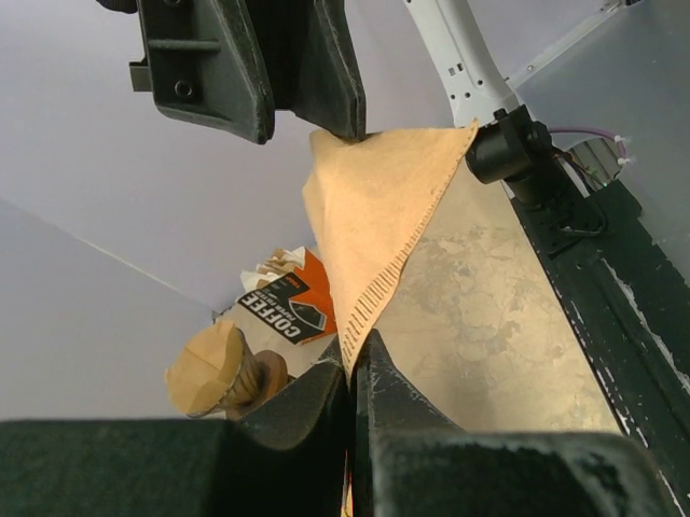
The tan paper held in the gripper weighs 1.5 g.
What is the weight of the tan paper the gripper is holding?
The tan paper weighs 1.5 g.

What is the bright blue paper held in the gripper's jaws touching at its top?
The paper is tan, not blue; it touches a dark gripper finger.

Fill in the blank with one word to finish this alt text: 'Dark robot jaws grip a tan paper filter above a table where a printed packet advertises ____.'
Coffee

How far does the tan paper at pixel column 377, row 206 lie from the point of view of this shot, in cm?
11.4

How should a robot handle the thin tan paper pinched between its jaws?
Grip it gently and move it slowly so that it doesn't tear or crumple.

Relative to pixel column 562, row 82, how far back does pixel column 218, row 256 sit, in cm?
35.7

